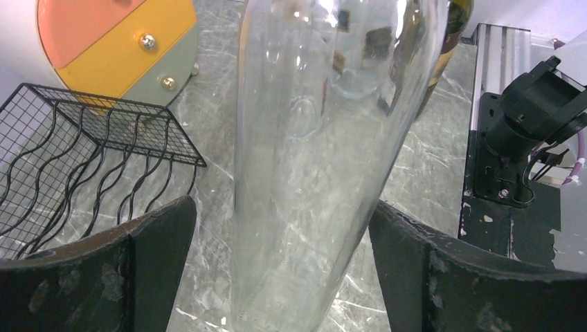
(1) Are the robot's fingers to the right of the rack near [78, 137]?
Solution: Yep.
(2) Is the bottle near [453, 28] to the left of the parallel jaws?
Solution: Nope.
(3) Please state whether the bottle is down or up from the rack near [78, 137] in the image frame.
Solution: Up.
